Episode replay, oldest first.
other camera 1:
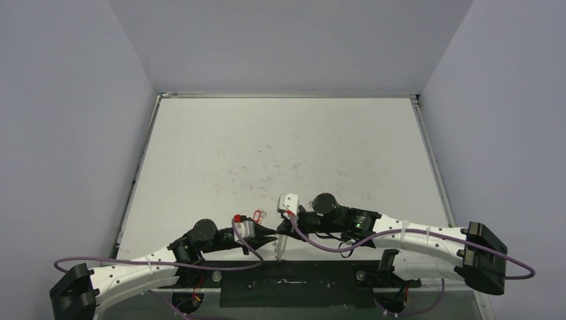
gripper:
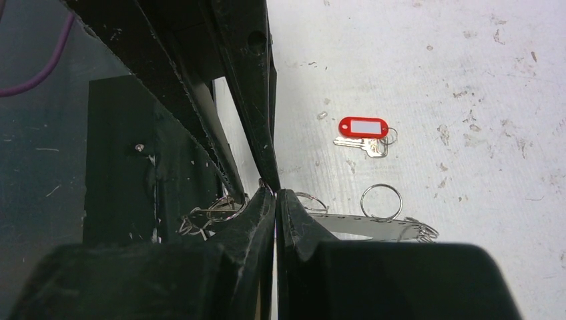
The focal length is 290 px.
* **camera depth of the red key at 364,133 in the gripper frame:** 29 cm
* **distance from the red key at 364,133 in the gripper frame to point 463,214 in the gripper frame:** 12 cm
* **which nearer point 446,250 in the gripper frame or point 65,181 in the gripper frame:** point 446,250 in the gripper frame
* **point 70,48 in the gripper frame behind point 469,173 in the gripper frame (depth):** 5 cm
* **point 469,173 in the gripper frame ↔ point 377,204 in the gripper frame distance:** 10 cm
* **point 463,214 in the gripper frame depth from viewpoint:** 27 cm
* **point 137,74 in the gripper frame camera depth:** 11 cm
